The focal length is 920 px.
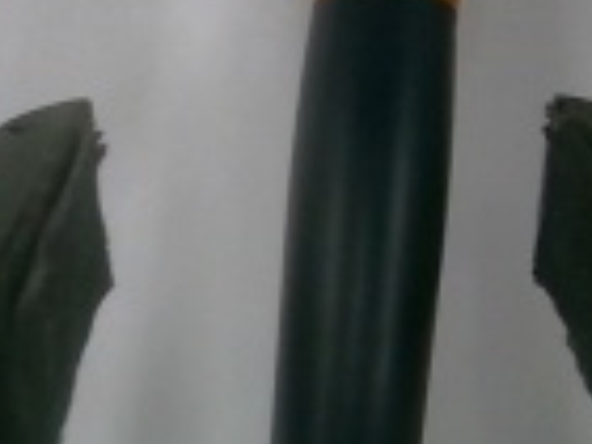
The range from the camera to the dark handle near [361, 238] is 9.2 centimetres.
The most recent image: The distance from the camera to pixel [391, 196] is 9.3 centimetres.
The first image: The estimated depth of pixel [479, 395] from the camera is 17.3 centimetres.
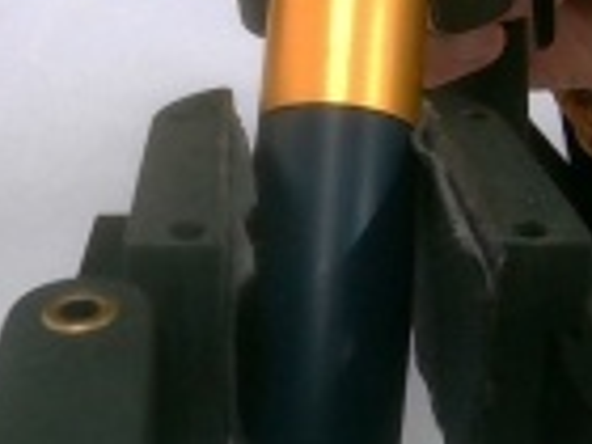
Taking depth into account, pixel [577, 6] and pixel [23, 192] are 19.0 centimetres apart.
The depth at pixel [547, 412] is 7.5 centimetres.
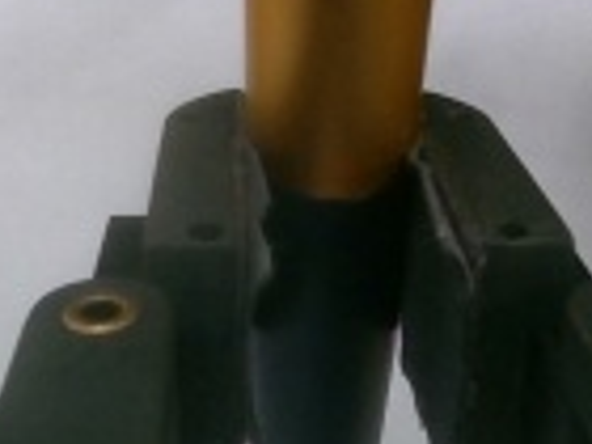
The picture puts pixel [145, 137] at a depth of 30.3 centimetres.
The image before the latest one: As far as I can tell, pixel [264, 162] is 8.7 centimetres from the camera.
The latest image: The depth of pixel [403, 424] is 24.5 centimetres.
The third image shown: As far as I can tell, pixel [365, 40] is 7.8 centimetres from the camera.
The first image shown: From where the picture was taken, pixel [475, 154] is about 17.9 centimetres away.
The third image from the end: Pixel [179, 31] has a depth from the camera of 17.0 centimetres.
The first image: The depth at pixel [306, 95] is 9.7 centimetres.
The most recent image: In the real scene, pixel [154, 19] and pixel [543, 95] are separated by 16.4 centimetres, point to point.
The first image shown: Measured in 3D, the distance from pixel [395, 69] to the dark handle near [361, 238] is 1.8 centimetres.
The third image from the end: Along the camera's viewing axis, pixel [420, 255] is 9.4 centimetres out.
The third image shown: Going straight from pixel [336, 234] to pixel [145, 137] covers 22.3 centimetres.
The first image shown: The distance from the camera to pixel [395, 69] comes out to 9.4 centimetres.
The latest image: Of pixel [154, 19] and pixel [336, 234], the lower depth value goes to pixel [336, 234].
